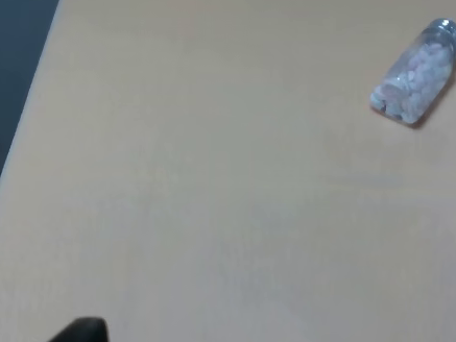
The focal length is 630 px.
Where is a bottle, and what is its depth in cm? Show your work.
Location: (412, 83)
Edge pixels: (401, 55), (442, 86)
Span in the image = sqrt((442 - 401)**2 + (86 - 55)**2) = 51 px
Actual span ~ 3.6 cm
Distance = focal length * actual span / span in the image = 630 * 3.6 / 51 = 44.5 cm
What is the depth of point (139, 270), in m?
0.37
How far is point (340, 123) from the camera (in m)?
0.44
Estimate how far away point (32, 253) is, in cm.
37.0
